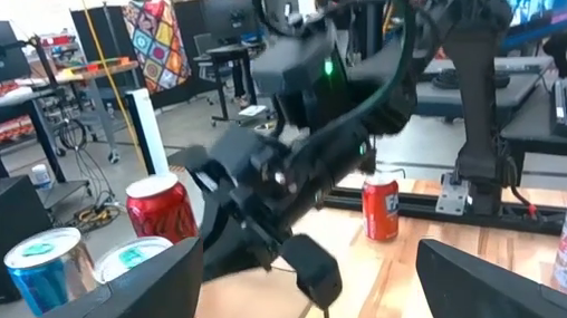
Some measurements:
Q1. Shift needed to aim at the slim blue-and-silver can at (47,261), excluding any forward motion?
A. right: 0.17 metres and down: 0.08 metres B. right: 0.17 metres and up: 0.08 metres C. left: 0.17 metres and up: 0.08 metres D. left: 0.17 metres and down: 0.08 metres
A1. D

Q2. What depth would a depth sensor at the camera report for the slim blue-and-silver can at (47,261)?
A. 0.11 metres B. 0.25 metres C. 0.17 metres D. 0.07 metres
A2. B

